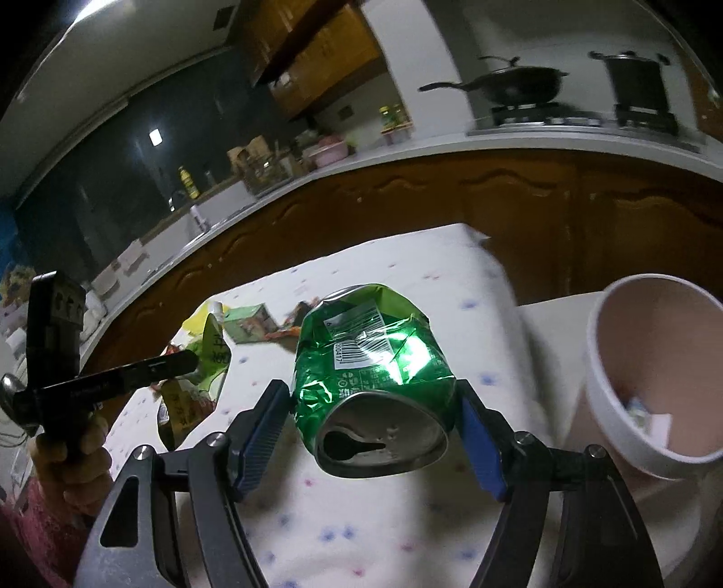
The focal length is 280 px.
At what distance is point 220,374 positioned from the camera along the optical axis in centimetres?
19.6

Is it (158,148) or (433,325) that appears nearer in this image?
(433,325)

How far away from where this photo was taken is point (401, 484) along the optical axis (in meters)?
0.166

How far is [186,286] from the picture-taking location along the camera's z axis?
1253mm

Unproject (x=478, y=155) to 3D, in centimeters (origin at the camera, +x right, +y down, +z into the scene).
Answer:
(31.3, -43.5, 64.9)

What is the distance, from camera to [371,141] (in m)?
1.597

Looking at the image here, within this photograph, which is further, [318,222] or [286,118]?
[286,118]

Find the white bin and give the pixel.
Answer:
(601,407)

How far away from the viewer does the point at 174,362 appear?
174mm

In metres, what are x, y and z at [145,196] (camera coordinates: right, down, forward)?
(-1.616, -0.830, 1.418)

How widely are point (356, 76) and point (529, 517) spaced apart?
1.719 metres

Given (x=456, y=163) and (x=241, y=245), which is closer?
(x=456, y=163)

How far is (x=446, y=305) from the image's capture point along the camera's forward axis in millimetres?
297

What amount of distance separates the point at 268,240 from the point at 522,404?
149.2 cm

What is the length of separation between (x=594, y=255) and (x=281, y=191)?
1474 mm

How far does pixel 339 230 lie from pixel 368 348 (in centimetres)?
150.7

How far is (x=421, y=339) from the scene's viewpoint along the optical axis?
118 mm

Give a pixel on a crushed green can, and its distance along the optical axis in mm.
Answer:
(375, 362), 111 mm

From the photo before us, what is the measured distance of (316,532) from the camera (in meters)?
0.151
